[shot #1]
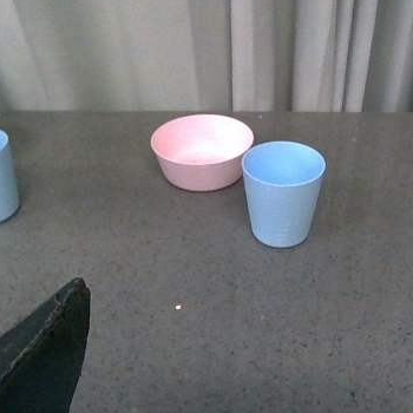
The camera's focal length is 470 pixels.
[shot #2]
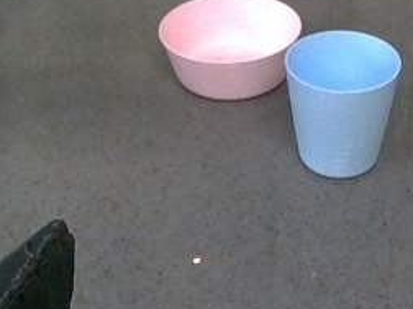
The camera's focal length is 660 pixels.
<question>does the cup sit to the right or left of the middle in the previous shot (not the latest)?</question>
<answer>right</answer>
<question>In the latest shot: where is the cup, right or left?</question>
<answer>right</answer>
